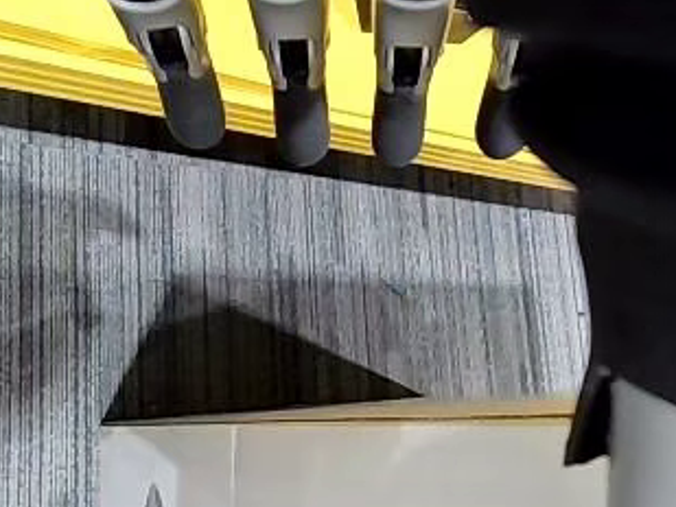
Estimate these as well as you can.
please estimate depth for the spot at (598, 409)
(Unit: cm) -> roughly 9.7 centimeters
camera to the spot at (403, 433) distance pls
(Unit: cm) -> roughly 21.8 centimeters
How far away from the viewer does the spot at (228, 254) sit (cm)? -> roughly 65.4 centimeters
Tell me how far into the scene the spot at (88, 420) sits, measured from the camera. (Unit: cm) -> roughly 55.7 centimeters
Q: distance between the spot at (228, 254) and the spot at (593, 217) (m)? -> roughly 0.598 meters
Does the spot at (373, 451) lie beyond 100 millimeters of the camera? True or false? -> true
